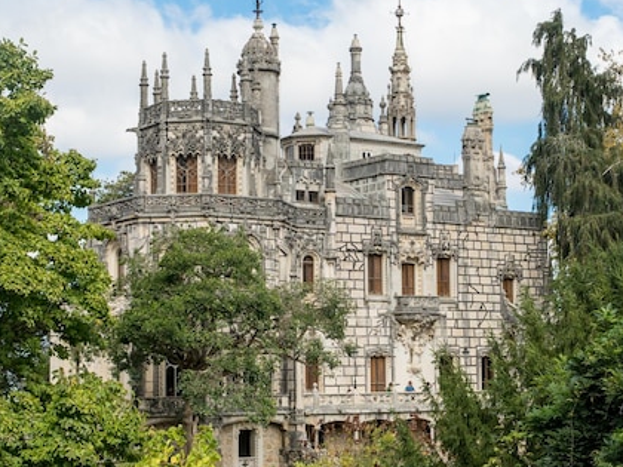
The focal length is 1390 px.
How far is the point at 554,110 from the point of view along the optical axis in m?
51.2

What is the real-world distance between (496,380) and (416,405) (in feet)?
103

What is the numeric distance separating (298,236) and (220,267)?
818 centimetres

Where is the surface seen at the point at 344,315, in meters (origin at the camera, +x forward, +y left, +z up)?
(46.42, -1.11, -2.72)

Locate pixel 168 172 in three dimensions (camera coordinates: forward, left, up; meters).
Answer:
(47.44, 4.87, 2.07)

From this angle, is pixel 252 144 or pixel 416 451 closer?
pixel 416 451

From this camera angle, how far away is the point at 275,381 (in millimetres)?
48692

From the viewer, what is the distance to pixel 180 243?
141ft

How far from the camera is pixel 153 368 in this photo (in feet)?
152

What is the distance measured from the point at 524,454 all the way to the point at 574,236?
29.6m

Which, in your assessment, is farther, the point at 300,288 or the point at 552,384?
the point at 300,288

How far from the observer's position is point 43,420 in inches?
928

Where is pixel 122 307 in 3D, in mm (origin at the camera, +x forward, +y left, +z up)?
(48826, 6623, -2598)

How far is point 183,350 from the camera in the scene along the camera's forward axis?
42558mm

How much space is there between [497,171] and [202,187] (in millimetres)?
31769

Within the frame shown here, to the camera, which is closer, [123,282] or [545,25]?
[123,282]

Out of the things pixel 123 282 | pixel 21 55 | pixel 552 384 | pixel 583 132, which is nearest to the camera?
pixel 552 384

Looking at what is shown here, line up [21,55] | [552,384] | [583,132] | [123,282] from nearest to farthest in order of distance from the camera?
[552,384]
[21,55]
[123,282]
[583,132]

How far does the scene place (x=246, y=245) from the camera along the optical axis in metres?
43.7

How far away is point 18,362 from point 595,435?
11.5 metres

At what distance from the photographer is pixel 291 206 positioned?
164 ft

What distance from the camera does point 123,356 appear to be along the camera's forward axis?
42.6 meters

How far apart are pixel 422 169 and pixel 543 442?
36083 millimetres
